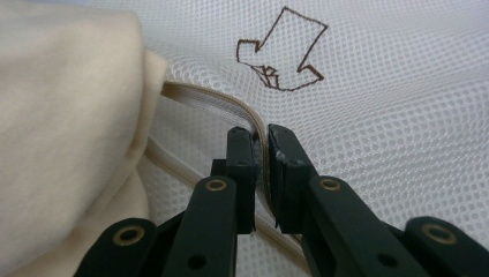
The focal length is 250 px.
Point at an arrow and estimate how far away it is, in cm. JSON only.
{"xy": [279, 52], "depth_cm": 16.9}
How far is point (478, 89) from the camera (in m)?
0.119
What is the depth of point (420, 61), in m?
0.156
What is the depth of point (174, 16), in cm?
18.6
